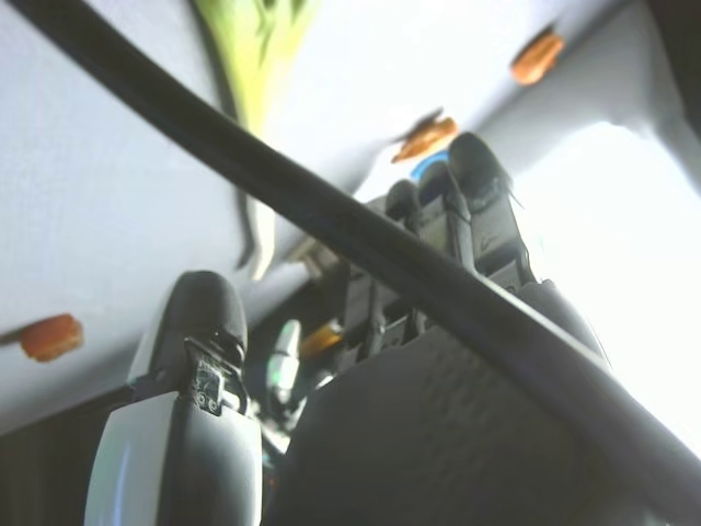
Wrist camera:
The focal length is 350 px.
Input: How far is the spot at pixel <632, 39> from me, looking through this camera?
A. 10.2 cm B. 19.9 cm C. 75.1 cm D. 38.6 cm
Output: D.
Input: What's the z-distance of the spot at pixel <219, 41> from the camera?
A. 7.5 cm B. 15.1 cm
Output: B.
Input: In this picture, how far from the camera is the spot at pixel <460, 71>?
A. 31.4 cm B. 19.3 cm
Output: A.
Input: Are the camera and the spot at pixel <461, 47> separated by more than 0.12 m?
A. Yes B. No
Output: A.
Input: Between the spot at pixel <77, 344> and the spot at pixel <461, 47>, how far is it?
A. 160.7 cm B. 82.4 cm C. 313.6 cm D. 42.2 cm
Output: D.
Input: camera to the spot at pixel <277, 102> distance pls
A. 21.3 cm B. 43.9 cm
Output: A.
